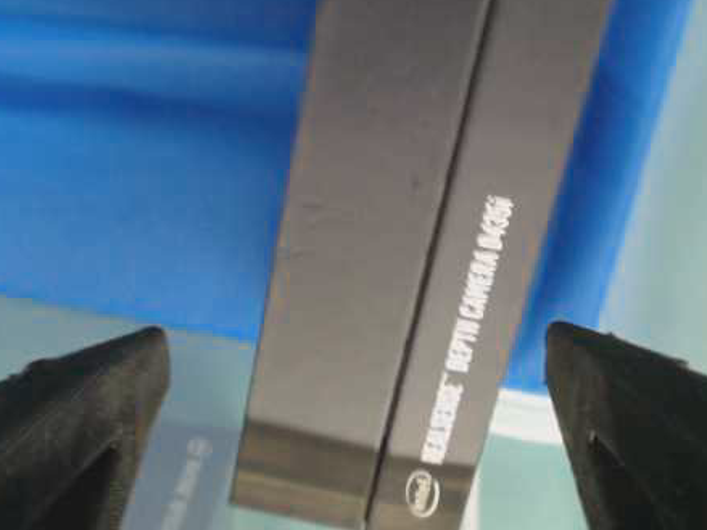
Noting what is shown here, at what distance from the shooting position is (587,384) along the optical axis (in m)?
0.14

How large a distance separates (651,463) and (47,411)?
0.07m

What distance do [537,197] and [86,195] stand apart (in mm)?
146

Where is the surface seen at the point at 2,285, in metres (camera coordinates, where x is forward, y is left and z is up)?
(0.311, 0.104, -0.006)

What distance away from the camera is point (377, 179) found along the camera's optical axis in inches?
7.95

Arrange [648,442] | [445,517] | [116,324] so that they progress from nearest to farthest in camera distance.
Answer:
[648,442] < [445,517] < [116,324]

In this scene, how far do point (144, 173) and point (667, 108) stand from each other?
0.471ft

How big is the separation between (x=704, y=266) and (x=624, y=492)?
0.22 m

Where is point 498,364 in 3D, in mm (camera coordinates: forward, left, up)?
(213, -30, -20)

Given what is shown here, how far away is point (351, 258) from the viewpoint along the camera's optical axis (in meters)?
0.21

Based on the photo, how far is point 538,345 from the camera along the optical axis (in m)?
0.29

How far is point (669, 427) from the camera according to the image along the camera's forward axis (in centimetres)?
10.7

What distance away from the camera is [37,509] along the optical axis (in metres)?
0.11

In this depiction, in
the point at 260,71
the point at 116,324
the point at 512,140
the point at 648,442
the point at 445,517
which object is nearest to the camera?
the point at 648,442

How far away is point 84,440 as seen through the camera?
4.96 inches

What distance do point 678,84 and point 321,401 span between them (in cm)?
13.4

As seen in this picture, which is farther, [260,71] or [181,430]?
[181,430]

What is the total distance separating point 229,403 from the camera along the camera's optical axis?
318 mm

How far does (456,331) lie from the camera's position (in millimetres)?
211

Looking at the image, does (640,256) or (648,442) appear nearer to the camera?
(648,442)

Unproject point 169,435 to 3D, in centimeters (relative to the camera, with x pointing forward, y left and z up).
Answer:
(32.0, 5.6, -5.2)

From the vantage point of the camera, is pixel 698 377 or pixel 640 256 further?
pixel 640 256

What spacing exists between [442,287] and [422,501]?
0.165 ft
